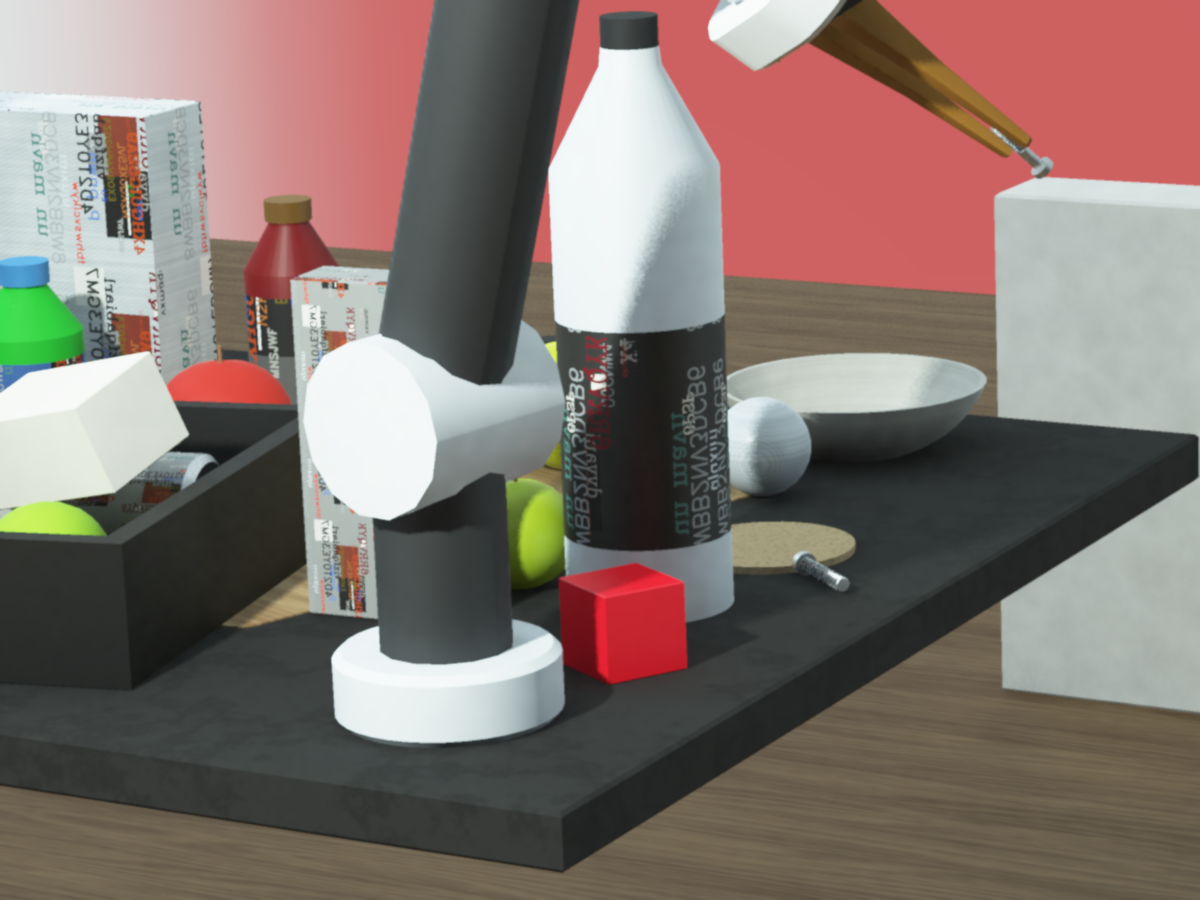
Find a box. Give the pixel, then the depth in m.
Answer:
[84, 429], 2.128 m

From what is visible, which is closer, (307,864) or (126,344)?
(126,344)

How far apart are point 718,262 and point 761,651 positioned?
202 mm

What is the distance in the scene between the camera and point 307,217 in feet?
8.415

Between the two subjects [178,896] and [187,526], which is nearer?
[187,526]

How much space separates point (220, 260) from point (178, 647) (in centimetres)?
564.1

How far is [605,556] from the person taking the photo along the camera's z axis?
2123 mm

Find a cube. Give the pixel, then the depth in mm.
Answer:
(623, 623), 2023 mm

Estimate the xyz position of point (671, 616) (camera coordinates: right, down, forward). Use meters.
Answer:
(0.035, 0.082, 2.037)

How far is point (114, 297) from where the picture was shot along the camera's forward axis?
8.242ft

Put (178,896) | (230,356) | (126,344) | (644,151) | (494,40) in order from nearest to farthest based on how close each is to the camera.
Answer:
1. (494,40)
2. (644,151)
3. (126,344)
4. (230,356)
5. (178,896)

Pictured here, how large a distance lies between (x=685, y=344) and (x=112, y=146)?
532mm

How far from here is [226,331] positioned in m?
7.071

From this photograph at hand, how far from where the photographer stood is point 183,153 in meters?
2.509

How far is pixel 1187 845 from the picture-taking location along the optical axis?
14.178 feet

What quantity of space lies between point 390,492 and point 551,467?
1.792 feet

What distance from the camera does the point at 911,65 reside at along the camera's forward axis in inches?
66.02

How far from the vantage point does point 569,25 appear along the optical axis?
1863 mm

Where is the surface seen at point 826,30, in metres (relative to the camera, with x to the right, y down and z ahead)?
(0.093, -0.172, 1.690)
